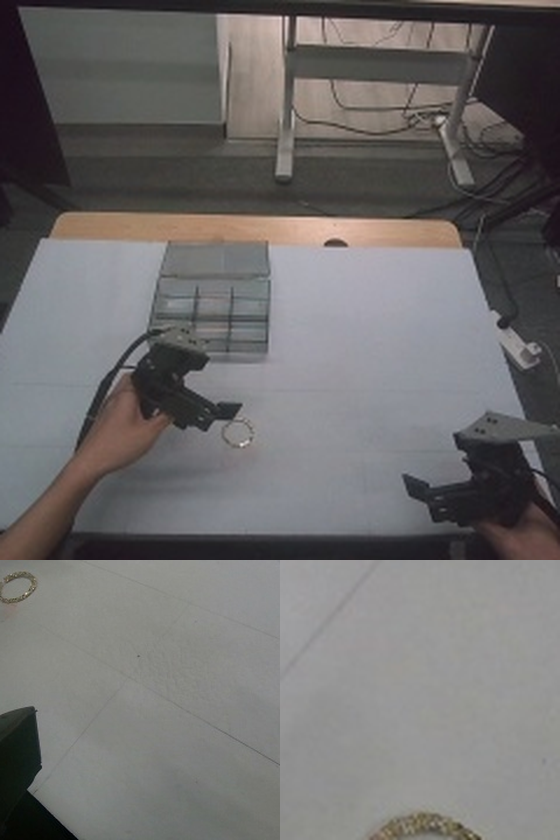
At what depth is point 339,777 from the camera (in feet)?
0.553

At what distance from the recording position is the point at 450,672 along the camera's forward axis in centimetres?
20.0

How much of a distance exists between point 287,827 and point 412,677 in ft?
0.202

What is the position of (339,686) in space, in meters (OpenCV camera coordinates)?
(-0.023, -0.004, 0.183)

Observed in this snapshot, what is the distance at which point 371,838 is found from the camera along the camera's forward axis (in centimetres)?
16.3

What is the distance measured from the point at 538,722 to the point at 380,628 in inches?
2.20

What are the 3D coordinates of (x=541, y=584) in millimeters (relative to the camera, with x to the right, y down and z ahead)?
(40, -38, 232)

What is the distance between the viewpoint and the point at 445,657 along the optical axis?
0.660ft

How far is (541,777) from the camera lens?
0.628 ft

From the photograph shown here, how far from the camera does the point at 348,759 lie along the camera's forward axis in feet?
0.565

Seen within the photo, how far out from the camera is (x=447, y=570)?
0.221m

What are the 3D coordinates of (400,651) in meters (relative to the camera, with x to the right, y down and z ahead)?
(-0.006, -0.014, 0.197)

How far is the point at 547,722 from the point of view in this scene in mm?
203

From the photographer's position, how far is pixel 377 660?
19.2 centimetres
